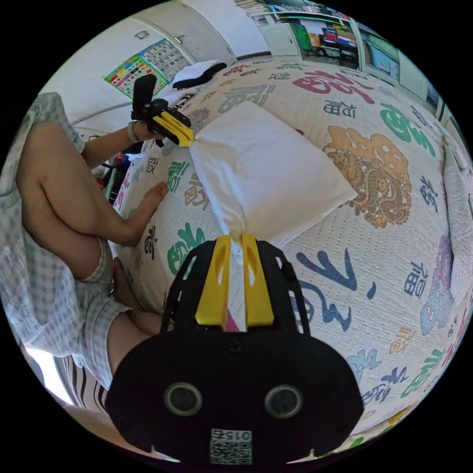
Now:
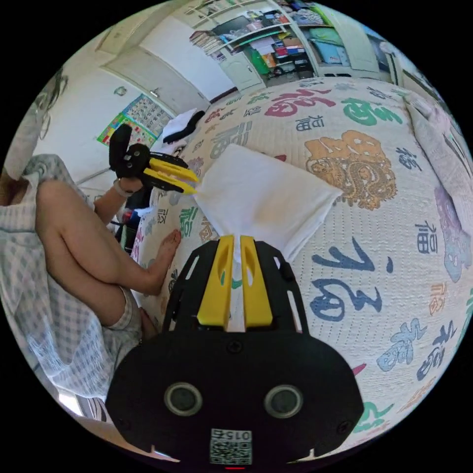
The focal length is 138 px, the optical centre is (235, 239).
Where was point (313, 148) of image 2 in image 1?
[336, 135]
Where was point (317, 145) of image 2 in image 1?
[341, 134]
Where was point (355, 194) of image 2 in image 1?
[365, 203]
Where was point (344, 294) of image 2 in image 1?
[317, 302]
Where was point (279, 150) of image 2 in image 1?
[298, 124]
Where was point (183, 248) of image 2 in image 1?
[166, 204]
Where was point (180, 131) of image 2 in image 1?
[194, 78]
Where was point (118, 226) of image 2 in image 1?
[108, 168]
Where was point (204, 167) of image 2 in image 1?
[207, 120]
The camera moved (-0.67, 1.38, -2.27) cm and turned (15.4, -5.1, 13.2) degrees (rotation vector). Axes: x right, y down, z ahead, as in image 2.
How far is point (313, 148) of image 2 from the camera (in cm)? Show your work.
Same point in image 1: (336, 135)
Lens distortion: too large to triangulate
Estimated depth ≈ 18.4 cm
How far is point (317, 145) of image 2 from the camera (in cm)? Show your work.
Same point in image 1: (341, 134)
Lens distortion: too large to triangulate
Estimated depth ≈ 18.2 cm
